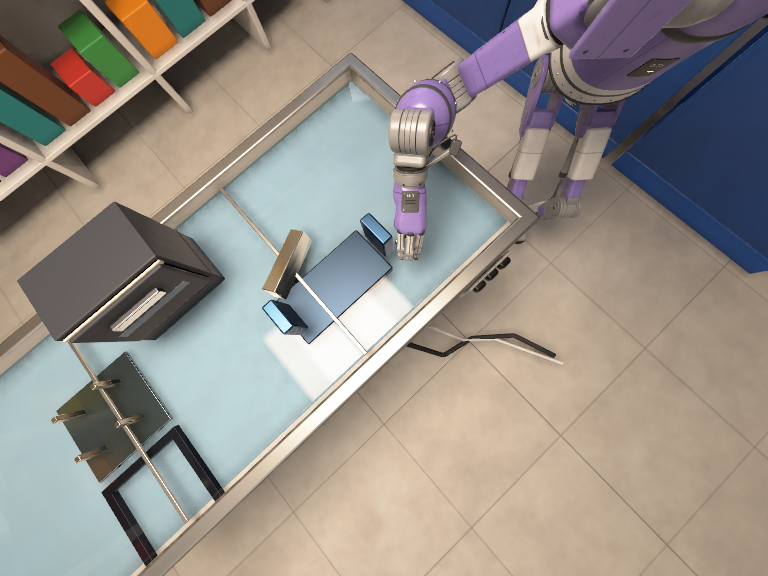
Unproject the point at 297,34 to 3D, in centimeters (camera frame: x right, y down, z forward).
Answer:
(-57.2, -167.6, 187.7)

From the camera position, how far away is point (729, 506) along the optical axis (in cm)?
126.3

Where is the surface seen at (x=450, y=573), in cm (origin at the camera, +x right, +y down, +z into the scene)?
(30.2, 129.7, 129.0)

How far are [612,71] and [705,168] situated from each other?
1115 mm

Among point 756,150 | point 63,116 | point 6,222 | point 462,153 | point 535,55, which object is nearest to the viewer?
point 535,55

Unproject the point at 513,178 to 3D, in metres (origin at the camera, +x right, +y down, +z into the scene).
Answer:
(0.454, -0.384, 0.995)

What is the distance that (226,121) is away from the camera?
1.795 metres

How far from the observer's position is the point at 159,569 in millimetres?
601

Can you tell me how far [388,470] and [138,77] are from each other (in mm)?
2457

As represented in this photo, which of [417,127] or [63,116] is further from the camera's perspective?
[63,116]

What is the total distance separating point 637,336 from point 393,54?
213.4cm

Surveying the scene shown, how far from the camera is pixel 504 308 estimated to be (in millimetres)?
1479

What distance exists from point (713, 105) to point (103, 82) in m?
2.789

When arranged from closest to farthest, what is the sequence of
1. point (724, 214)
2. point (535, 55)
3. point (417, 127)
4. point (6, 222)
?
point (417, 127) < point (535, 55) < point (724, 214) < point (6, 222)

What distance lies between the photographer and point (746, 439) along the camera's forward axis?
1304 millimetres

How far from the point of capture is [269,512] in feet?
4.540

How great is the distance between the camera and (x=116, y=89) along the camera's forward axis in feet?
5.072

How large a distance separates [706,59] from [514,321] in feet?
3.935

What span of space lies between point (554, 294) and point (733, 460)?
3.437ft

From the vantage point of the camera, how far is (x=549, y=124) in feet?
2.919

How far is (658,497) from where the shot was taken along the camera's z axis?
1.287 m

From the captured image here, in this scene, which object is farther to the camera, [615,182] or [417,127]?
[615,182]

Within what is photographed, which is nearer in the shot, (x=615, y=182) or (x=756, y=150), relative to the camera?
(x=756, y=150)
